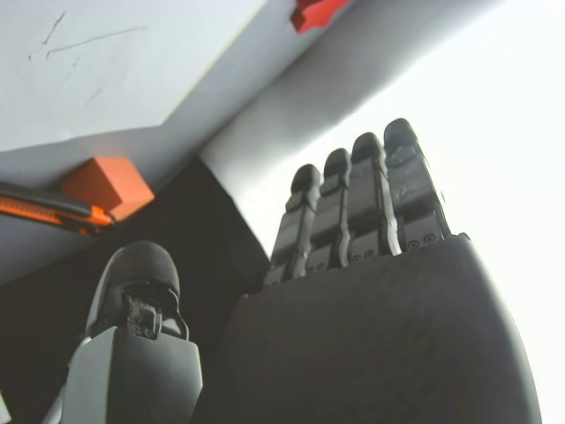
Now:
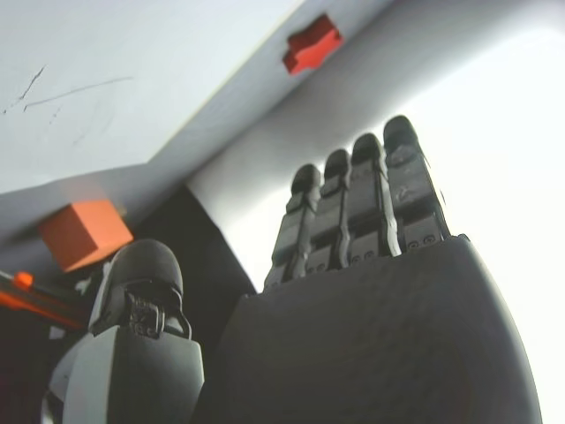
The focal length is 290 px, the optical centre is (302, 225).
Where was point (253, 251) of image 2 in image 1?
[267, 221]
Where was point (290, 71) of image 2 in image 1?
[298, 29]
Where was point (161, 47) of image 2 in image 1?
out of view
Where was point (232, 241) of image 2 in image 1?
[244, 210]
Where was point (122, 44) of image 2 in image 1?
out of view
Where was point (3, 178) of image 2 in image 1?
[29, 130]
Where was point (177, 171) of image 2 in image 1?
[189, 139]
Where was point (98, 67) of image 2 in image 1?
[113, 14]
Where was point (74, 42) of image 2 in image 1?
out of view
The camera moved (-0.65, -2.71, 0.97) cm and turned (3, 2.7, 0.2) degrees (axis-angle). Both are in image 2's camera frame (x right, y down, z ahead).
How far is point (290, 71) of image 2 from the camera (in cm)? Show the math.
Match in image 1: (298, 29)
Lens distortion: small
Corrected for the turn = (298, 29) rotated by (-3, -2.7, -0.2) degrees = (284, 50)
Parallax in y = 50 - 71 = -21 px
Pixels from centre = 50 - 225 = -175 px
Depth = (focal length * move down - pixels from centre * move ahead) / parallax = (290 * (-2.71) - (-175) * 0.97) / (-21) = (-785.9 - (-169.75)) / (-21) = -616.15 / (-21) = 29.3 cm
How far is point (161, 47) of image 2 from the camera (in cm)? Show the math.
Match in image 1: out of view, so can't triangulate
Depth by eye: about 16.9 cm
